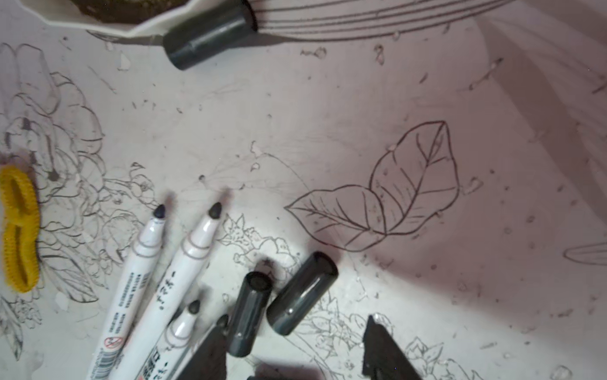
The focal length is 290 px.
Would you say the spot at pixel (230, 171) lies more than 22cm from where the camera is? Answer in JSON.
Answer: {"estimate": false}
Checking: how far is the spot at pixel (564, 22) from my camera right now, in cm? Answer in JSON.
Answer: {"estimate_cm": 8.5}
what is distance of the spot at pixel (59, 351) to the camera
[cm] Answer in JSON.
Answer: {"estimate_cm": 19.0}
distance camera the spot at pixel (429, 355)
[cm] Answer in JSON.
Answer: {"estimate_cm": 12.2}
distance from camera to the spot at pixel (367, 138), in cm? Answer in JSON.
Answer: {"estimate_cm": 10.8}
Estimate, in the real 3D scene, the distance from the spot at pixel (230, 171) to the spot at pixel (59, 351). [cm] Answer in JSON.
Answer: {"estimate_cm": 17.6}
